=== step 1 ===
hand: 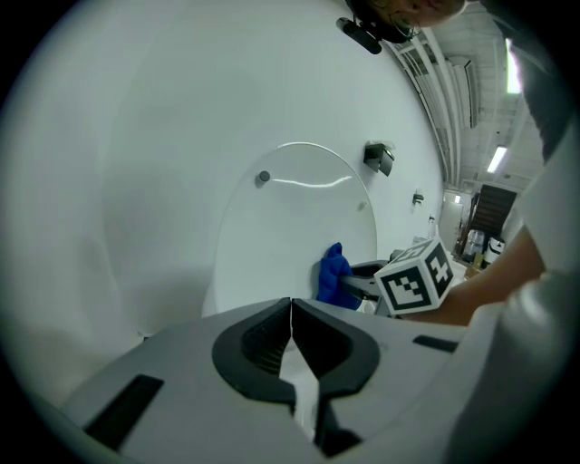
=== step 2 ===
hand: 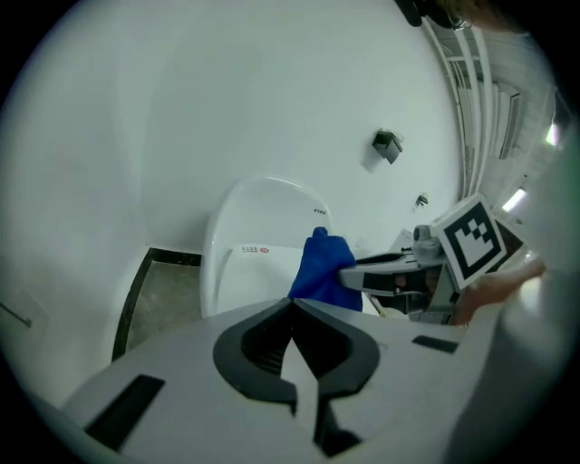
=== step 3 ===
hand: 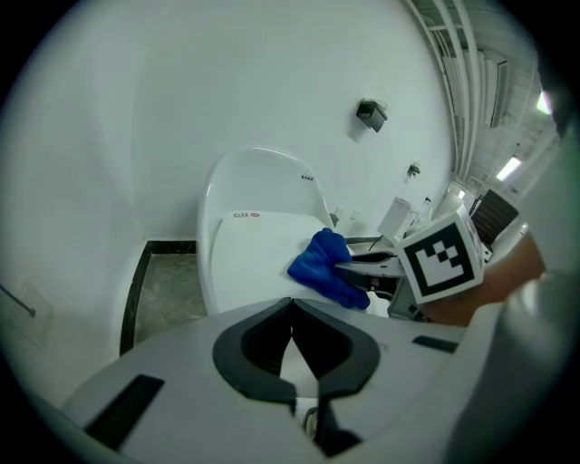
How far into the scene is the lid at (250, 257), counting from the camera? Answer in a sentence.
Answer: The camera is 23.6 centimetres from the lid at (250, 257).
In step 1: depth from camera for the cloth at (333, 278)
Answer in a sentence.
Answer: I'd say 25.9 centimetres.
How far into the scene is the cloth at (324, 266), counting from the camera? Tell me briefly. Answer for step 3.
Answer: Looks like 22.0 centimetres.
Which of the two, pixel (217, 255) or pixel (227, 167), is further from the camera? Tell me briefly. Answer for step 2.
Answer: Farther: pixel (227, 167)
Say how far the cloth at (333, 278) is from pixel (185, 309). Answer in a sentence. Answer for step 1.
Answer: I'd say 56.0 centimetres.
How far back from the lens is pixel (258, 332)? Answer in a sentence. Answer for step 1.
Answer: It's roughly 6.3 centimetres from the lens.
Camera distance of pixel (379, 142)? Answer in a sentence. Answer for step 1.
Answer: Its depth is about 57.1 centimetres.
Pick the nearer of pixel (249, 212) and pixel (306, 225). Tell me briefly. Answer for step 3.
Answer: Pixel (249, 212), it seems.
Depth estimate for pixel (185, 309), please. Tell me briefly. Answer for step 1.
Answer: About 41.4 centimetres from the camera.
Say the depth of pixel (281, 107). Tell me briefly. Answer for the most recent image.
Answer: Close to 48.4 centimetres.
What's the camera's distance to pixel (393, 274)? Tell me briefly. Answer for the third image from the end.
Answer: Around 13.7 centimetres.
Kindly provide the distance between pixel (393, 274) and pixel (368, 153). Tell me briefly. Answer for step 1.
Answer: Just about 74.9 centimetres.
